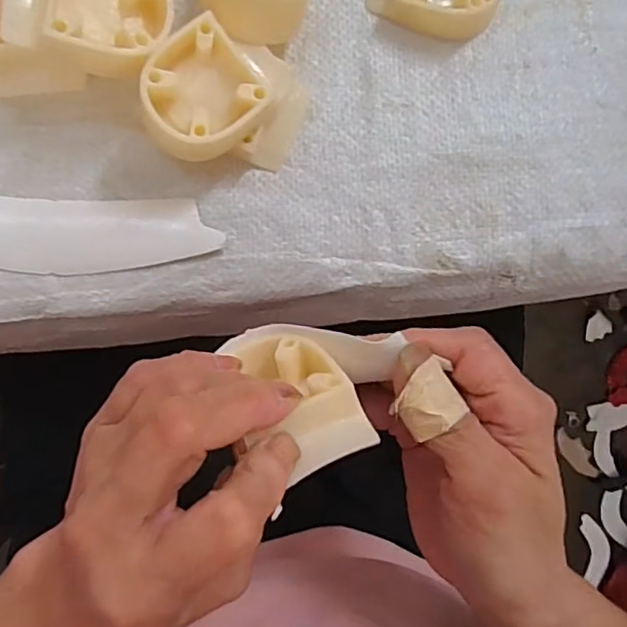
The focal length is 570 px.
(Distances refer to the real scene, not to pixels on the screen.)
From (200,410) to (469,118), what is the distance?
0.202 metres

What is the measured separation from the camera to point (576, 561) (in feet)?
3.554

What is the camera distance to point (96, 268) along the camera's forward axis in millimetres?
264

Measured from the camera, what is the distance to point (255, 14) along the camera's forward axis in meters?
0.237

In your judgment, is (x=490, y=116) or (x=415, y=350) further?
(x=490, y=116)

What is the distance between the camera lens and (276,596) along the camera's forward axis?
26.9 centimetres

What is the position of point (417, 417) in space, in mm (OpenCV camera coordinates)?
(36, 36, 204)

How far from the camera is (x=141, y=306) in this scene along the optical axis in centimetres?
27.2

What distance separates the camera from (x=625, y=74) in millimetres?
287

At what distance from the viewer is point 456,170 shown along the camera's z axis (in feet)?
0.919

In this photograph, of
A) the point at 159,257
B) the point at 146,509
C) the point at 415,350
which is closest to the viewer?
the point at 146,509

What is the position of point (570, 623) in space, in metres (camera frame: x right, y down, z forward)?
(0.096, 0.116, 0.222)

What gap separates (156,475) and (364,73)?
0.698ft

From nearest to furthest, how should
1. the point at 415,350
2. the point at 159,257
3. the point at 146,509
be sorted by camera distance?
the point at 146,509 < the point at 415,350 < the point at 159,257

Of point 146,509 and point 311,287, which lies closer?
point 146,509

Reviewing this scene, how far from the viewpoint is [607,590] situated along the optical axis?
3.427 ft

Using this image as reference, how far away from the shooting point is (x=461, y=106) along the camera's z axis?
27.9 cm

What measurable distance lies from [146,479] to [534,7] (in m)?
0.284

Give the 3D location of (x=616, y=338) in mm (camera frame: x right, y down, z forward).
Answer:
(540, 42, 1032)

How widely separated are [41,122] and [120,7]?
2.71 inches

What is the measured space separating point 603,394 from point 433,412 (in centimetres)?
96.9

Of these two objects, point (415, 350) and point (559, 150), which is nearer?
point (415, 350)

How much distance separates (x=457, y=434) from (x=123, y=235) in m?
0.172
